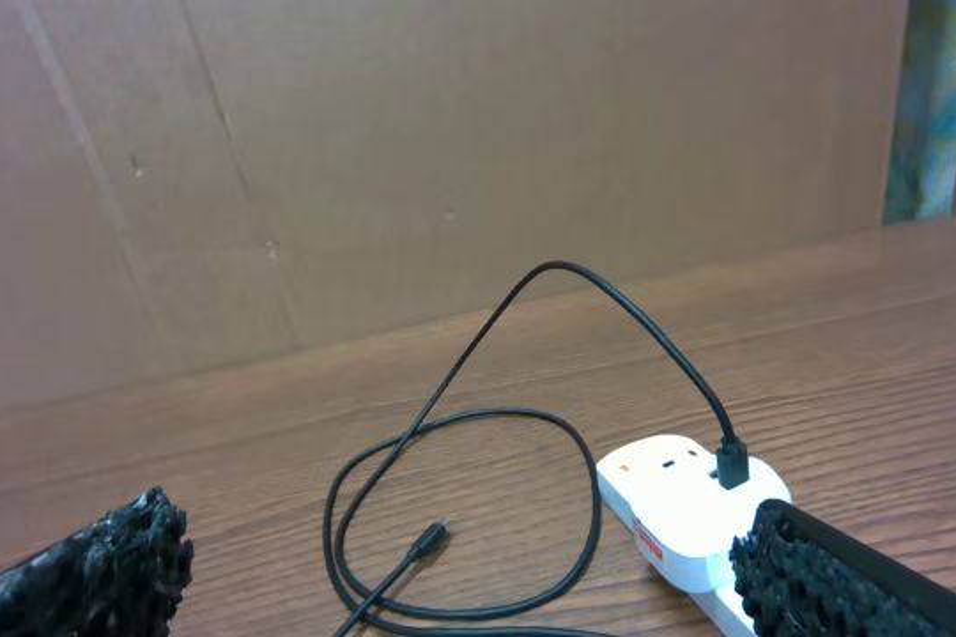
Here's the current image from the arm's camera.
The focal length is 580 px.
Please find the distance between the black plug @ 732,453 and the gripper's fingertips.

Around 19.8 centimetres to the black plug @ 732,453.

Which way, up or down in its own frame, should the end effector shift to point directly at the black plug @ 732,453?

It's down in the gripper's frame.

